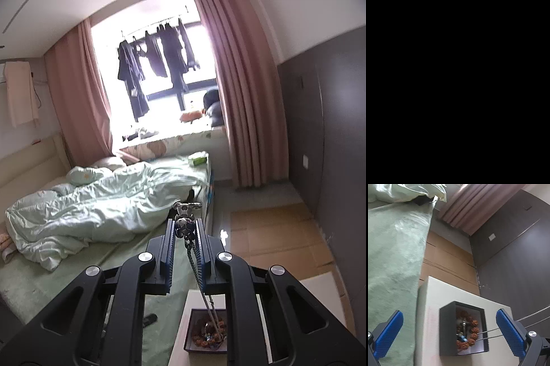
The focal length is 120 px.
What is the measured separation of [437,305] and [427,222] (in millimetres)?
378

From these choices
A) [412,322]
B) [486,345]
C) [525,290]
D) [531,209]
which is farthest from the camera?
[531,209]

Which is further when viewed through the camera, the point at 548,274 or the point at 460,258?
the point at 460,258

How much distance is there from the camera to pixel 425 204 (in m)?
0.544

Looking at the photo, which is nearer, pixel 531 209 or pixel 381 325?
pixel 381 325

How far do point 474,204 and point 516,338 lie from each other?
5.152ft

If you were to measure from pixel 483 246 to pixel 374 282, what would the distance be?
1.395 m

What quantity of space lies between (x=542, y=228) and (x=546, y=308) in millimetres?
709

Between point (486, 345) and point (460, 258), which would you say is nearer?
point (486, 345)

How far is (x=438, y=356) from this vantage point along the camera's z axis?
0.202 m

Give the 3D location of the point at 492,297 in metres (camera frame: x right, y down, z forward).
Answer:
(0.319, 0.214, 1.065)

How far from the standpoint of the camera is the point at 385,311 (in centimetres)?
18.5

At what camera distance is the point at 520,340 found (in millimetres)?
65

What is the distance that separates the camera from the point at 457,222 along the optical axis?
1502 millimetres

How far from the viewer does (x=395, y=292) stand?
21.9 centimetres

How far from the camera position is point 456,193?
1191 mm

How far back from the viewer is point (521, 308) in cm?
79.0

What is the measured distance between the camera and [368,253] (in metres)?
0.212

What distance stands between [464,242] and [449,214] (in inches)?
17.52

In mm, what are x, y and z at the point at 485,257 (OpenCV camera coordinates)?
(315, -205, 1350)

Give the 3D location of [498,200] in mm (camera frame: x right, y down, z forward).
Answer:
(542, -987, 1261)

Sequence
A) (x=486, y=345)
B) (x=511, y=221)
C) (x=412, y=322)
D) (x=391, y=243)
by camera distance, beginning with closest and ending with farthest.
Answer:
(x=412, y=322)
(x=486, y=345)
(x=391, y=243)
(x=511, y=221)

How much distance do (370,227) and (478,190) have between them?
1.357 m
